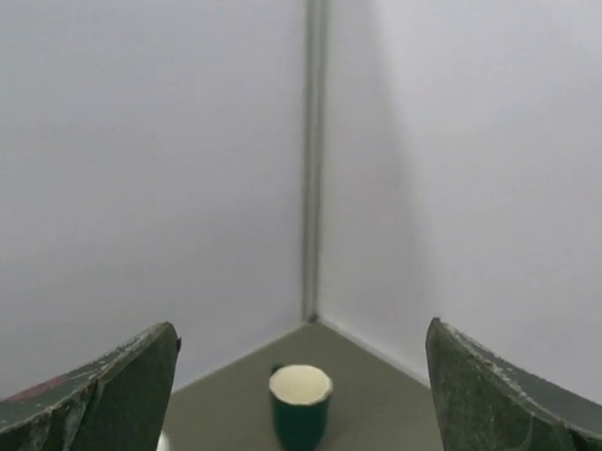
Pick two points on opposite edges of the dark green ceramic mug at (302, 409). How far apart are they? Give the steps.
Actual span ~ 7.7 cm
Edge pixels: (272, 409), (328, 409)
Apparent span = 328 - 272 = 56 px
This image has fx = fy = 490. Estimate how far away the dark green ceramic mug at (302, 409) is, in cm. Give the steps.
Distance from the camera = focal length * actual span / apparent span = 490 * 7.7 / 56 = 67.4 cm
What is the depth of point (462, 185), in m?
0.727
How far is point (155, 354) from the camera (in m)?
0.128
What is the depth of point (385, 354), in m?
0.943
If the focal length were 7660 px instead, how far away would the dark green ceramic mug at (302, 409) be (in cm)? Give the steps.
Distance from the camera = focal length * actual span / apparent span = 7660 * 7.7 / 56 = 1053.2 cm
